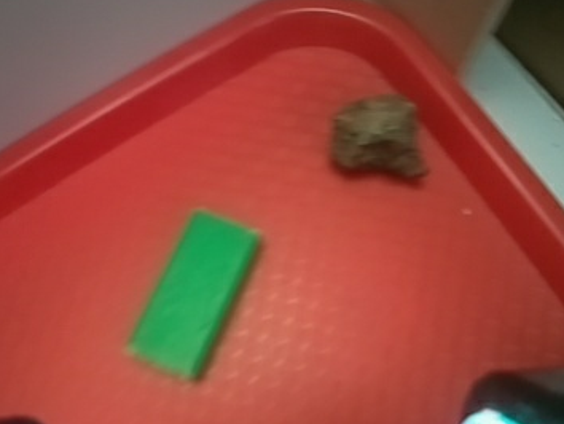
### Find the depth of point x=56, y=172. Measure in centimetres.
22 cm

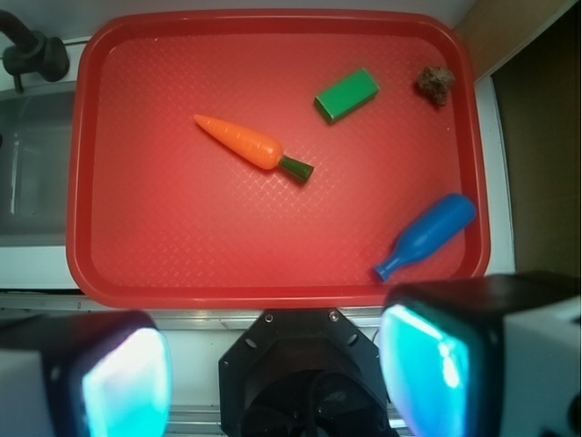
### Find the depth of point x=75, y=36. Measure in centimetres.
31 cm

